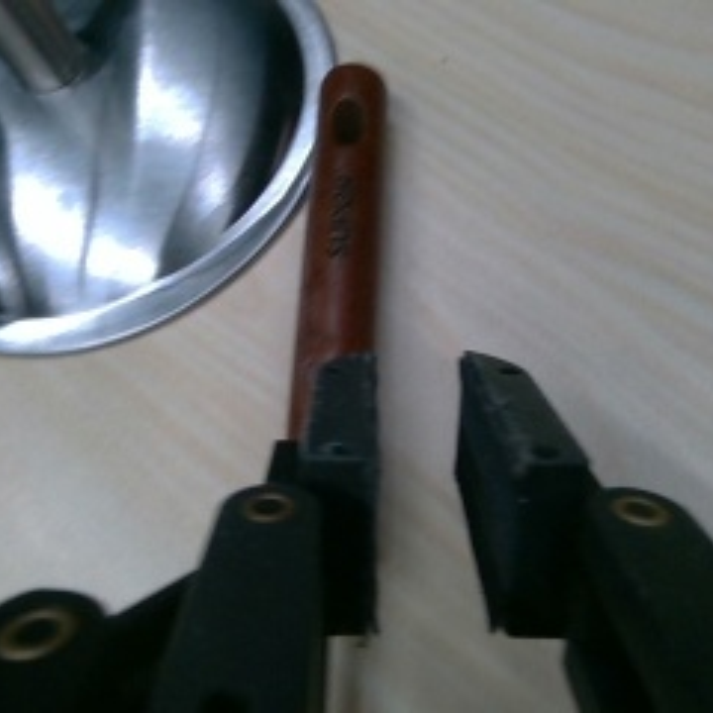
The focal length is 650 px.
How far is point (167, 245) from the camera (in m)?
0.17
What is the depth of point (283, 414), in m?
0.15
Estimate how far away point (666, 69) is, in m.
0.17
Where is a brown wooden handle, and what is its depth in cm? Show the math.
Pixel: (343, 230)
Edge pixels: (303, 250), (374, 256)
Apparent size = sqrt((374 - 303)^2 + (256 - 250)^2) = 71 px
Actual size ≈ 1.7 cm
Depth = focal length * actual size / apparent size = 650 * 1.7 / 71 = 15.6 cm
